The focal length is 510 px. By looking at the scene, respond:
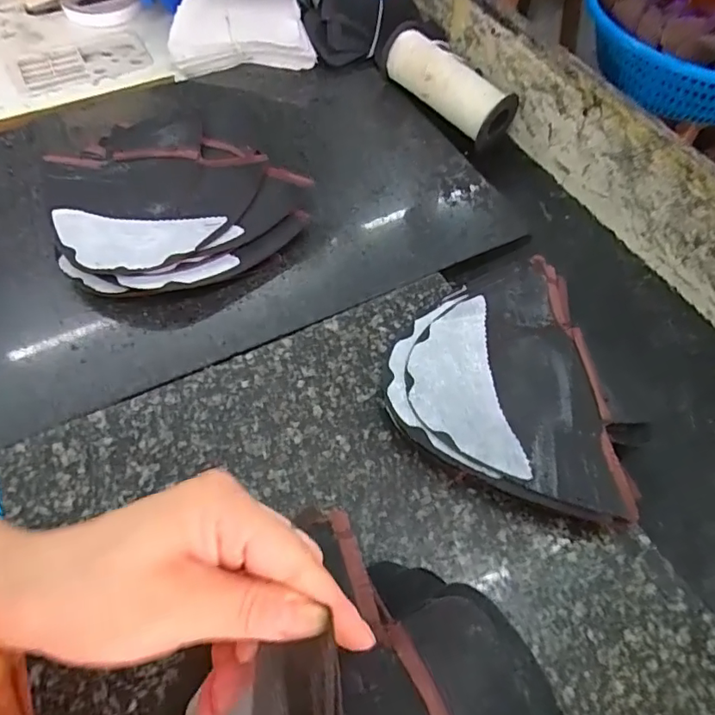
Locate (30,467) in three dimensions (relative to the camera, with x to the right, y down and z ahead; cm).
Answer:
(-21.0, 7.1, 33.1)

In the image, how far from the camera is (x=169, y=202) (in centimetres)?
42.1

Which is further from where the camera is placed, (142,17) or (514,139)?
(142,17)

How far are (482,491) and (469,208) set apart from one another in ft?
0.866

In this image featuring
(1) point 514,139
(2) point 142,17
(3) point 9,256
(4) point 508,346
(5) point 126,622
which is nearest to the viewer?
(5) point 126,622

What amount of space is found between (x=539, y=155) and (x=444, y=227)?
0.166 m

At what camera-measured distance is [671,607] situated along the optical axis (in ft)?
0.971

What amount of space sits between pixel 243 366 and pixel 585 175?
0.369 meters

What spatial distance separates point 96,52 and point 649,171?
686mm

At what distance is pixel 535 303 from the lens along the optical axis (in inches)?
14.92

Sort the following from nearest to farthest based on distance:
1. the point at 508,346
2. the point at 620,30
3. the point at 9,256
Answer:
the point at 508,346 < the point at 9,256 < the point at 620,30

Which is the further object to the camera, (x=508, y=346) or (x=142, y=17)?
(x=142, y=17)

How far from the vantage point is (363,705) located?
0.745 feet

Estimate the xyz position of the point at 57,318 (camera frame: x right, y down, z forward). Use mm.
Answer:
(-234, -31, 401)

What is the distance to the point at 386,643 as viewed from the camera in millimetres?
236

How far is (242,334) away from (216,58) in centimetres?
39.2

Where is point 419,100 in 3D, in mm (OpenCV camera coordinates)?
(66, -274, 548)

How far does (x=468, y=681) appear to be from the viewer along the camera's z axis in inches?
8.98

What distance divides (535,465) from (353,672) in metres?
0.155

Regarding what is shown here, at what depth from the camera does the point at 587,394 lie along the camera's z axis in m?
0.341

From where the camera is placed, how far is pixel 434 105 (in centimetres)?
53.8

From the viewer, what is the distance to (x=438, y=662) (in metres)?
0.231

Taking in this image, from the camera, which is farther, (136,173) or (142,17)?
(142,17)
